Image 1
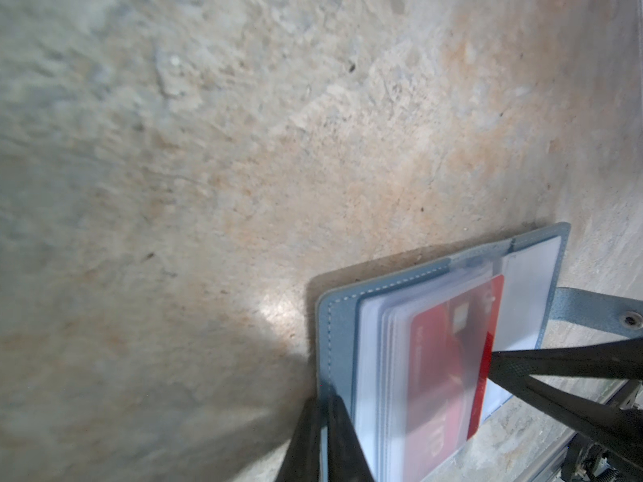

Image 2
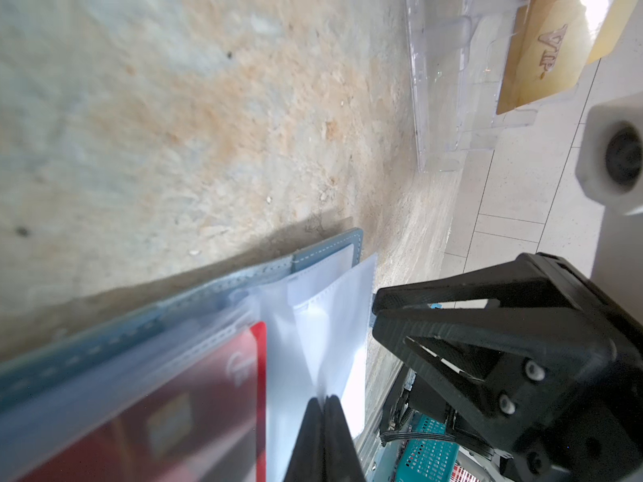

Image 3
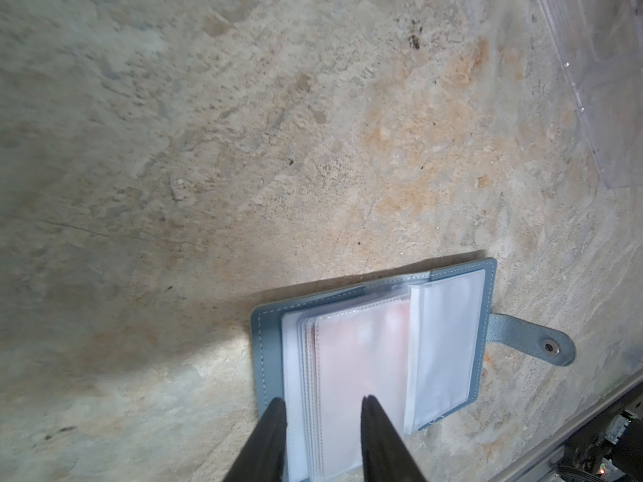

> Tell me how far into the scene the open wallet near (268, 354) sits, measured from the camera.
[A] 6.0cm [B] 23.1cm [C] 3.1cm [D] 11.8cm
[D] 11.8cm
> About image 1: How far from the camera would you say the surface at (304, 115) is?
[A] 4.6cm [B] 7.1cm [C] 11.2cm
[B] 7.1cm
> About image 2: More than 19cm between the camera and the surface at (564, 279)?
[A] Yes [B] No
[B] No
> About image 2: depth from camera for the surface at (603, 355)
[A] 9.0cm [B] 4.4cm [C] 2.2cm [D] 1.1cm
[A] 9.0cm
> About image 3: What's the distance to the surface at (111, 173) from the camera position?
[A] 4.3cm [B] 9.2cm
[B] 9.2cm
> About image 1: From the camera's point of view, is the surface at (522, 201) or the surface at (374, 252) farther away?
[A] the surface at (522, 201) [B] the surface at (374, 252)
[A] the surface at (522, 201)
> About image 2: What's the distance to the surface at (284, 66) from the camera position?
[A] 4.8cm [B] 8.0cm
[B] 8.0cm
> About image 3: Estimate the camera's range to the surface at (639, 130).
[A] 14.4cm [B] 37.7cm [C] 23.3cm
[C] 23.3cm
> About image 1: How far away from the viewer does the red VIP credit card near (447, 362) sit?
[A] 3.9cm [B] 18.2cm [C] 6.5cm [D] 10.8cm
[D] 10.8cm
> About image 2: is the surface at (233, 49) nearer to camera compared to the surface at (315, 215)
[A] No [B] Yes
[B] Yes
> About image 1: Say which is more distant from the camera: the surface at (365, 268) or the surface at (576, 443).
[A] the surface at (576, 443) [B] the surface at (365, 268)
[A] the surface at (576, 443)
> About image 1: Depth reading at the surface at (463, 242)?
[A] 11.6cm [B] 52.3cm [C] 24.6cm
[A] 11.6cm
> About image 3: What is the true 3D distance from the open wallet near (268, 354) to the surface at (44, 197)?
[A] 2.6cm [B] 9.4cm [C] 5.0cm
[B] 9.4cm
